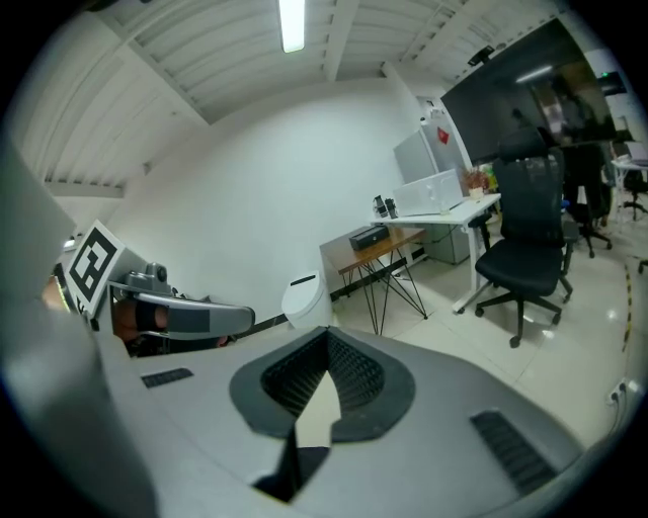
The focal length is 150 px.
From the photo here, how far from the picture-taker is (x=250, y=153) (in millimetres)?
1441

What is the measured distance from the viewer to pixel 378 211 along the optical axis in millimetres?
1677

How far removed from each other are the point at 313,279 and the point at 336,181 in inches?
43.78

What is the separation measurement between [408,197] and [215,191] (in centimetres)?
199.5

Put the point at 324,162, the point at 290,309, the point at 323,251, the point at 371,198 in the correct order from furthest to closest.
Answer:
the point at 371,198 → the point at 324,162 → the point at 323,251 → the point at 290,309

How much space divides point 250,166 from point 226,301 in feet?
5.534

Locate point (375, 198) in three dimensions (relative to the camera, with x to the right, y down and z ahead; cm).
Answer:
(53.4, -63.1, 159.7)

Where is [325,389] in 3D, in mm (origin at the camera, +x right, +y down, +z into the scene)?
(-10, 922, 858)

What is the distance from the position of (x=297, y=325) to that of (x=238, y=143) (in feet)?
6.791

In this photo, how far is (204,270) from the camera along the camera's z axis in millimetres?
1621

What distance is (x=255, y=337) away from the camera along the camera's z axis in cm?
174.7

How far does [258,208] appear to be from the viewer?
1578 millimetres

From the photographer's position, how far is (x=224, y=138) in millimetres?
1353

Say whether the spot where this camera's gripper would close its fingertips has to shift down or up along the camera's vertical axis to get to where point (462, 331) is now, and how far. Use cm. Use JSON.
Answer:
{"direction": "down", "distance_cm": 47.2}

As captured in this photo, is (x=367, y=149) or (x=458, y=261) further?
(x=367, y=149)

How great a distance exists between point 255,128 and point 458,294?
8.914 ft

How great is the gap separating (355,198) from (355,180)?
8.45 inches

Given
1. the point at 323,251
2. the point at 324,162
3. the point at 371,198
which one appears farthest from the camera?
the point at 371,198

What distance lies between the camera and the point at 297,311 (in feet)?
3.828

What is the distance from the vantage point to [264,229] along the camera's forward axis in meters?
1.629

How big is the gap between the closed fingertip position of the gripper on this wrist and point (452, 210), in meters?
1.156

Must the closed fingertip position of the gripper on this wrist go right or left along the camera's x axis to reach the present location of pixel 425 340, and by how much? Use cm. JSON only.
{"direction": "right", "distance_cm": 70.8}

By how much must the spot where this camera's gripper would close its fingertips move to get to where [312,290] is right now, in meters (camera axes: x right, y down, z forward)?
(-0.123, 0.263, 1.234)

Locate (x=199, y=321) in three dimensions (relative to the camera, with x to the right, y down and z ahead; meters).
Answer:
(-0.102, 0.053, 0.097)

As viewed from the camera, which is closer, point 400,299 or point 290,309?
point 290,309

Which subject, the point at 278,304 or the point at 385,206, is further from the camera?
the point at 278,304

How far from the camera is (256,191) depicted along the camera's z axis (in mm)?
1538
